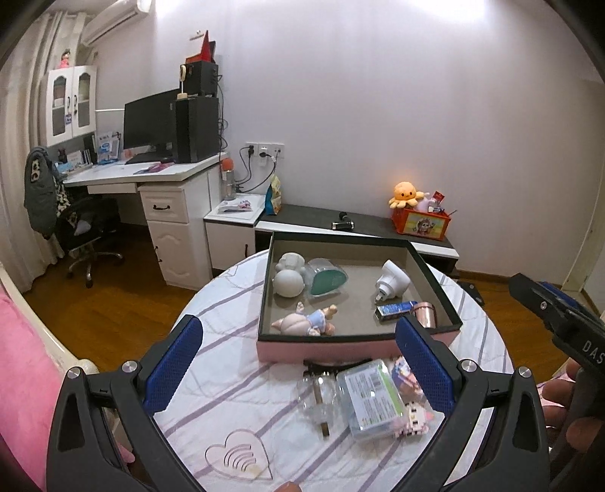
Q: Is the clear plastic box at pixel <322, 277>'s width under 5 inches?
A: yes
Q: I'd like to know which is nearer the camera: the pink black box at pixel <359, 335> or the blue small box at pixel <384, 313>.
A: pink black box
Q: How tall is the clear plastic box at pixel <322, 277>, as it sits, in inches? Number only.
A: 2.1
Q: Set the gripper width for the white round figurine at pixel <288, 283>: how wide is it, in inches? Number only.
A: 1.9
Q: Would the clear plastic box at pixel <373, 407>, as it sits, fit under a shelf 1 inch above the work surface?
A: no
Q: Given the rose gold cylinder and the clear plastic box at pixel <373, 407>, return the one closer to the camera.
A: clear plastic box
